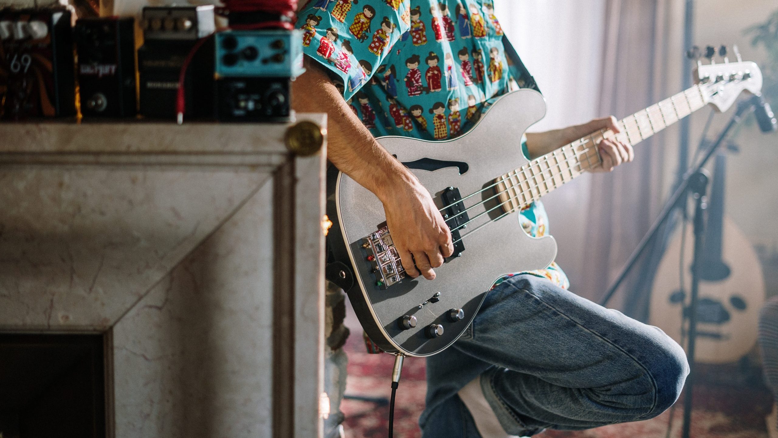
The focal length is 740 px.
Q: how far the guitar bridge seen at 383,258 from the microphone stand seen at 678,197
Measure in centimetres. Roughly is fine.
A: approximately 96 centimetres
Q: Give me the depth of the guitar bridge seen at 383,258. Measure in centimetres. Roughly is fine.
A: approximately 107 centimetres
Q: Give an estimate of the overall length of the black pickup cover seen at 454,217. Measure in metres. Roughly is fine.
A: approximately 0.11 metres
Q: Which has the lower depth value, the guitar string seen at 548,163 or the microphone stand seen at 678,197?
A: the guitar string
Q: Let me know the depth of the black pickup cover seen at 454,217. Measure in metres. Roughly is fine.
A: approximately 1.14 metres
